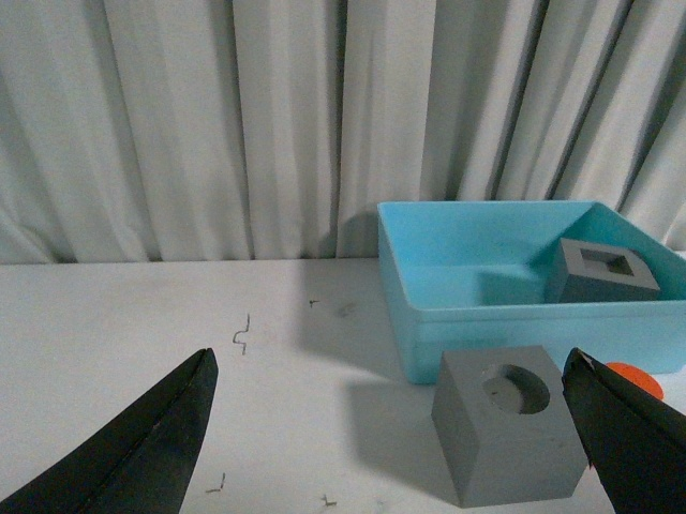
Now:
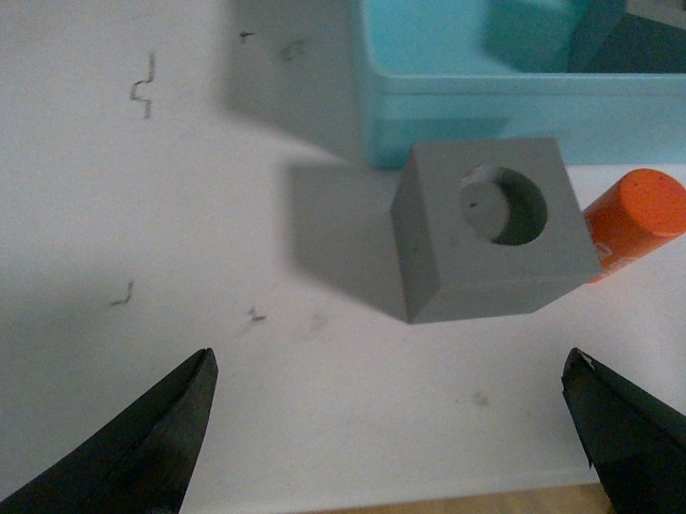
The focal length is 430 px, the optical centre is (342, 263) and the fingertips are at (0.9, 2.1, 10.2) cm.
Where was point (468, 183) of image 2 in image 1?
[488, 378]
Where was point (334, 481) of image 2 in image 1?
out of view
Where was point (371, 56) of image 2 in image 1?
[408, 299]
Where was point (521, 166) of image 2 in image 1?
[522, 363]
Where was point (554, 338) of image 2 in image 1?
out of view
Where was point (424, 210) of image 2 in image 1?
[459, 393]
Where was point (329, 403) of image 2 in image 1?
out of view
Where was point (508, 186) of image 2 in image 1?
[518, 380]
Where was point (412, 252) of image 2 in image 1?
[453, 435]
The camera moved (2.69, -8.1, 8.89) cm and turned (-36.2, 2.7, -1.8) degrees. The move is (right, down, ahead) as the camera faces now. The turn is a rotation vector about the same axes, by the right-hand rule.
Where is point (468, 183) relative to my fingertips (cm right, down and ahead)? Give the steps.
Same point in image 1: (488, 378)
Lens distortion: small
Corrected for the turn = (488, 378) rotated by (36.2, -2.7, 1.8) degrees = (470, 101)
Parallax in y = 101 - 183 = -82 px
Pixels from centre = 101 - 263 = -162 px
Depth = (focal length * move down - pixels from centre * move ahead) / parallax = (430 * (-8.1) - (-162) * 8.89) / (-82) = (-3483 - (-1440.18)) / (-82) = -2042.82 / (-82) = 24.9 cm
Right of the camera = (x - centre x) * depth / focal length = (468 - 342) * 24.9 / 430 = 7.3 cm
Down from the camera = (y - centre y) * depth / focal length = (183 - 263) * 24.9 / 430 = -4.6 cm
Offset = (right, down, depth) - fingertips = (7.3, -4.6, 24.9) - (0.9, 2.1, 10.2) = (6.4, -6.7, 14.7) cm
Is that point where the fingertips would close? no
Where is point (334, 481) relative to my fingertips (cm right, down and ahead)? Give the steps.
Same point in image 1: out of view, so can't triangulate
Estimated depth: about 25.1 cm
Right of the camera: about -0.5 cm
Down from the camera: about 12.9 cm
Offset = (right, down, depth) - fingertips = (-0.5, 12.9, 25.1) - (0.9, 2.1, 10.2) = (-1.4, 10.8, 14.9) cm
Is that point where the fingertips would close? no
